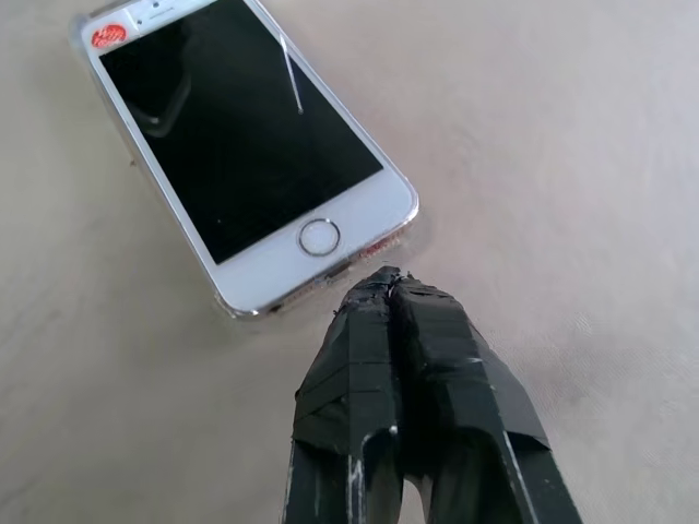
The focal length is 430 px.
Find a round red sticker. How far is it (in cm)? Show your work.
Pixel: (110, 35)
Opposite edges: (92, 41), (124, 30)
Apparent size = √((124 - 92)² + (41 - 30)²) = 34 px
Physical size ≈ 1.1 cm
Distance = focal length · physical size / apparent size = 430 · 1.1 / 34 = 13.9 cm
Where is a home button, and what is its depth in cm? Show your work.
Pixel: (319, 239)
Opposite edges: (299, 237), (339, 237)
Apparent size = 339 - 299 = 40 px
Physical size ≈ 1.1 cm
Distance = focal length · physical size / apparent size = 430 · 1.1 / 40 = 11.8 cm
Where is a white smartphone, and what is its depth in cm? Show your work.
Pixel: (277, 188)
Opposite edges: (154, 178), (318, 77)
Apparent size = √((318 - 154)² + (178 - 77)²) = 193 px
Physical size ≈ 5.9 cm
Distance = focal length · physical size / apparent size = 430 · 5.9 / 193 = 13.1 cm
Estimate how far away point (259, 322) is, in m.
0.12
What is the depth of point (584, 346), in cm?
11.4
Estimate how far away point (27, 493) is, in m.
0.10
